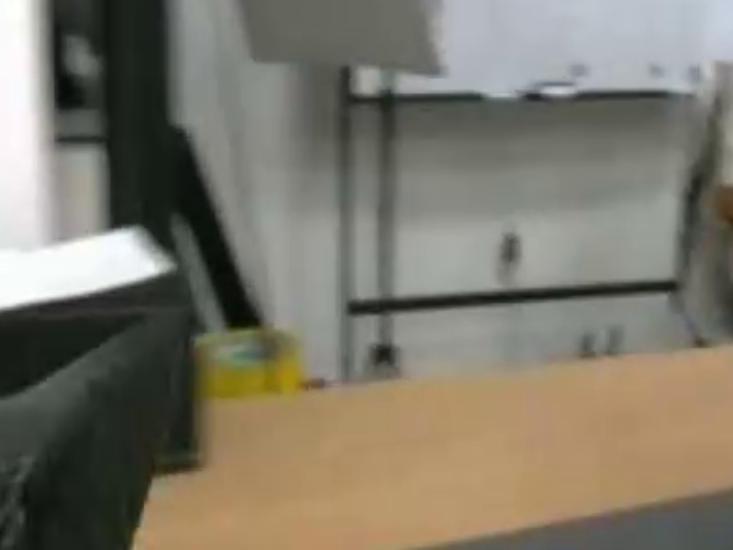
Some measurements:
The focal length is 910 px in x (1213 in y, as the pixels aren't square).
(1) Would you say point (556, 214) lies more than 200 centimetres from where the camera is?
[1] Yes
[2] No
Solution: [1] Yes
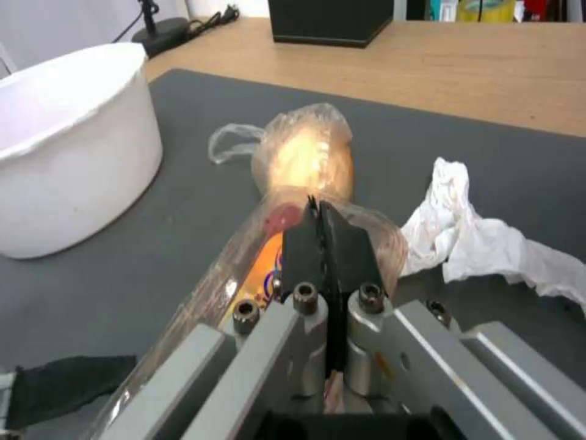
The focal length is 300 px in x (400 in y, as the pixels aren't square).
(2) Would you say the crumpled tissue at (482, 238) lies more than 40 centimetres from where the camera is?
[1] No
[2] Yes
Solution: [1] No
